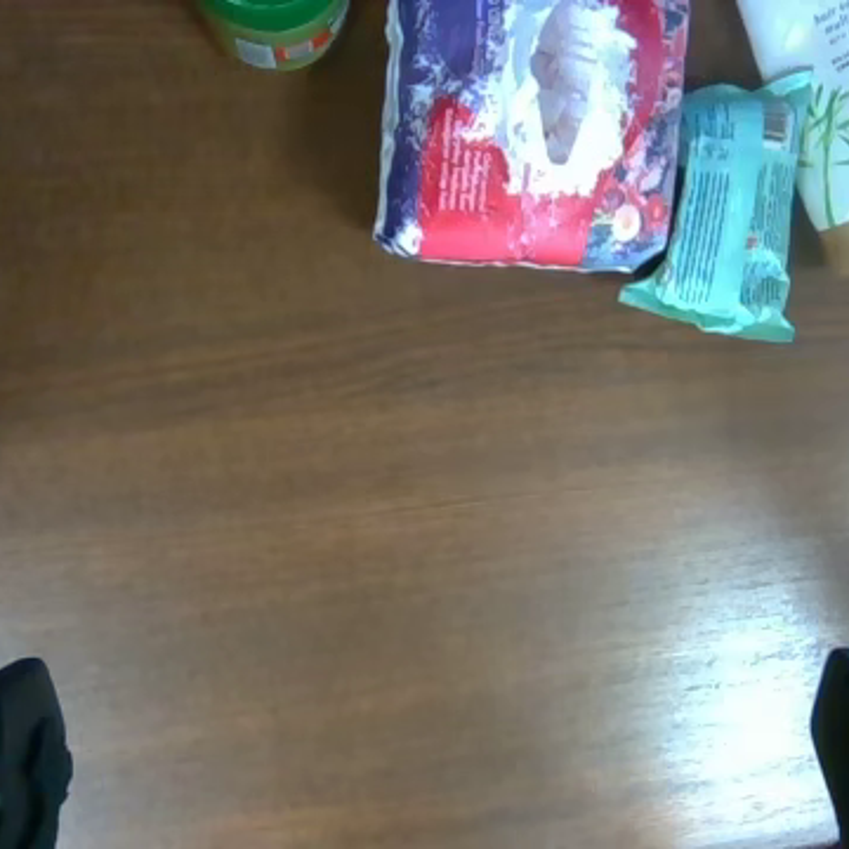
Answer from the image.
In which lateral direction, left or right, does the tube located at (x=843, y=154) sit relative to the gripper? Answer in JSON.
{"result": "right"}
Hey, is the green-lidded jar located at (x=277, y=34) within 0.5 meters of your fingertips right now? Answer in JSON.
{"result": true}
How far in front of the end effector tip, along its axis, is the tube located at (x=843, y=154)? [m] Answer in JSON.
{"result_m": 0.304}
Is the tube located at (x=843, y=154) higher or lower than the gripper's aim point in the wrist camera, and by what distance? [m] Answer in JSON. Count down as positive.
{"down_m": -0.030}
